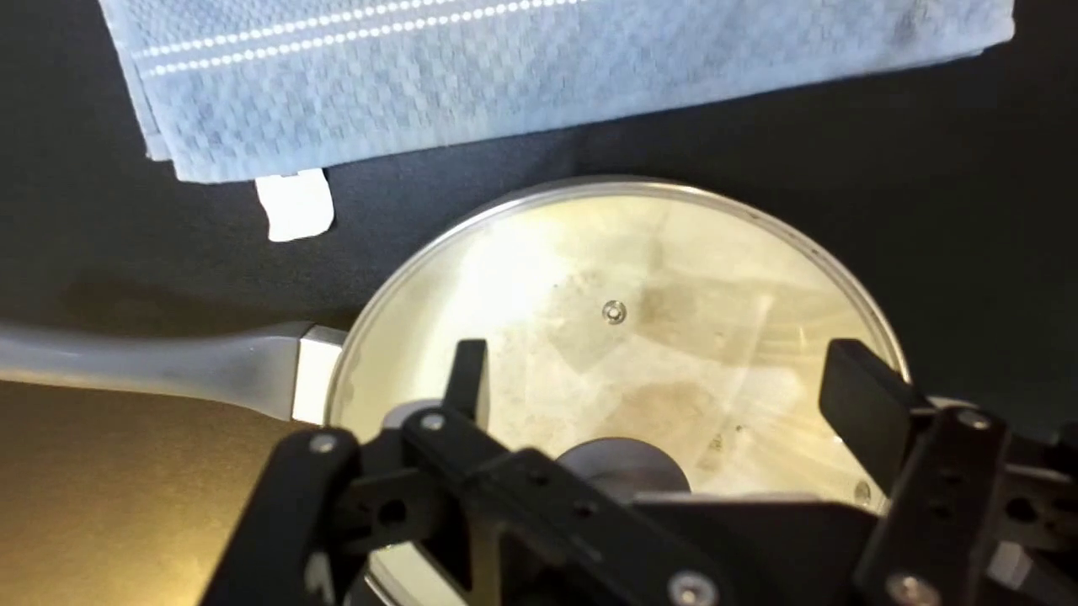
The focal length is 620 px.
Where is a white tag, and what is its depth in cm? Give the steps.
Pixel: (297, 204)
Edges: (264, 211), (332, 198)
Size in the image = sqrt((332 - 264)^2 + (211 - 198)^2) = 69 px
Actual size: about 3.7 cm
Distance = focal length * actual size / size in the image = 620 * 3.7 / 69 = 33.2 cm
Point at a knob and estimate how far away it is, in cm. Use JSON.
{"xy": [625, 461], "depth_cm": 24.9}
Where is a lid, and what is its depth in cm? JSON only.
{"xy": [623, 253], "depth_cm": 32.6}
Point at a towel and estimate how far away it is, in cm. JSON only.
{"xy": [547, 85], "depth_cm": 29.8}
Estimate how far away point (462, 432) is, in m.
0.112
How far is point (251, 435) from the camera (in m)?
0.369
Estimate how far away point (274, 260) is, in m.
0.332
